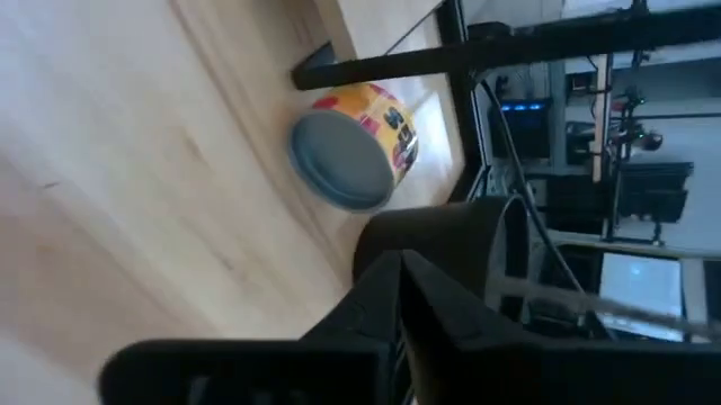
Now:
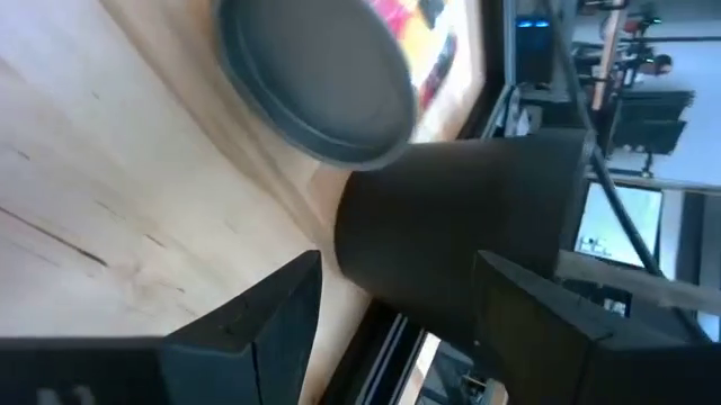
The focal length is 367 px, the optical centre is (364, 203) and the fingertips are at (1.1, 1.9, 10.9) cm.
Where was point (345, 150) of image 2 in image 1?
[358, 202]
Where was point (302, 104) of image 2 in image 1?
[334, 180]
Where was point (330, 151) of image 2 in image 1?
[349, 203]
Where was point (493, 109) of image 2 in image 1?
[473, 184]
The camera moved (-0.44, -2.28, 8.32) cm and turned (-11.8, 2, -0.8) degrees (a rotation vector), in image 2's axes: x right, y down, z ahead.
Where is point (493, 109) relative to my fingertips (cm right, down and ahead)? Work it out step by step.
Same point in image 1: (473, 184)
Lens distortion: small
Without the rotation = (473, 184) rotated by (11.8, -2, 0.8) degrees = (463, 108)
Shift in x = 463 - 493 = -30 px
Pixels from centre = 463 - 364 = 99 px
Depth = (focal length * move right - pixels from centre * move ahead) / shift = (367 * (-0.44) - 99 * 8.32) / (-30) = (-161.48 - 823.68) / (-30) = -985.16 / (-30) = 32.8 cm
Right of the camera = (x - centre x) * depth / focal length = (493 - 364) * 32.8 / 367 = 11.5 cm
Down from the camera = (y - centre y) * depth / focal length = (109 - 203) * 32.8 / 367 = -8.4 cm
From the fingertips = (right, down, depth) - fingertips = (11.5, -8.4, 32.8) - (1.1, 1.9, 10.9) = (10.4, -10.3, 21.9) cm
Between the fingers? no
